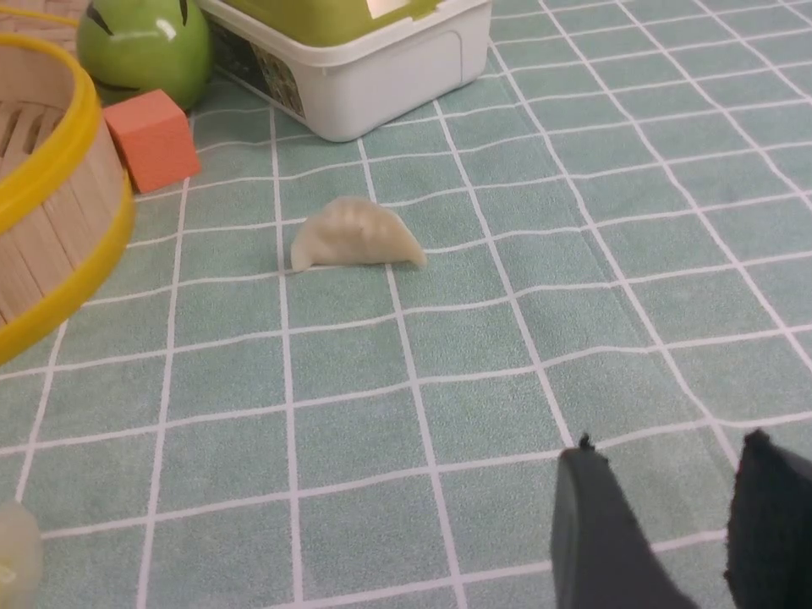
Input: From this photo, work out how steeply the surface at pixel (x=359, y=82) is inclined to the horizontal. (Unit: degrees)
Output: 81
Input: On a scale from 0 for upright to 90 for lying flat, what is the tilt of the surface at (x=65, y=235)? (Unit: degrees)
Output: 2
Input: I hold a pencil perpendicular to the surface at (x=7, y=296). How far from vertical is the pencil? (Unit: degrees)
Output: 90
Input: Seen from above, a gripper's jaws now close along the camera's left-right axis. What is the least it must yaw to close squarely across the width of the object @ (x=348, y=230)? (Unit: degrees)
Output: 83
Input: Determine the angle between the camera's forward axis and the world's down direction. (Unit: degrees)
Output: 47
